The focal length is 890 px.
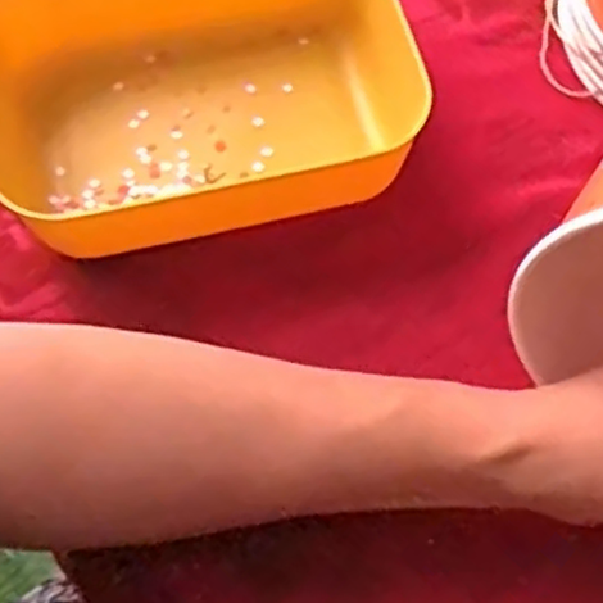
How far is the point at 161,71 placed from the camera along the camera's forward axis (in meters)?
0.46

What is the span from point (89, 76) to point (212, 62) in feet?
0.21

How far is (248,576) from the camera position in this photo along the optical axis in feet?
1.15

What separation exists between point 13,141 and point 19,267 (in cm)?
6.9

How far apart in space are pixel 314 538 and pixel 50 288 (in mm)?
169

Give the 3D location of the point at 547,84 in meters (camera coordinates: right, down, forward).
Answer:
(0.129, -0.114, 0.454)

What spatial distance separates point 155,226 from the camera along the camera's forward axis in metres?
0.38

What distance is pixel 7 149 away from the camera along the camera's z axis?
1.438 feet

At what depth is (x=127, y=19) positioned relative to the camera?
43.2 cm

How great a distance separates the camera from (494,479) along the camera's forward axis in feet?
1.00

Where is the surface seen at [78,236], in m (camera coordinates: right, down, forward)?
(-0.092, -0.027, 0.368)

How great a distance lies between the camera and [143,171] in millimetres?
428

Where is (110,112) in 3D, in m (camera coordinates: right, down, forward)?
(-0.096, -0.096, 0.444)

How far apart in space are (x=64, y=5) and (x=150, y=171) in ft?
0.29

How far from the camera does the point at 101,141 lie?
437 millimetres

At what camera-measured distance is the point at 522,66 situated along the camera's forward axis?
46.0 cm
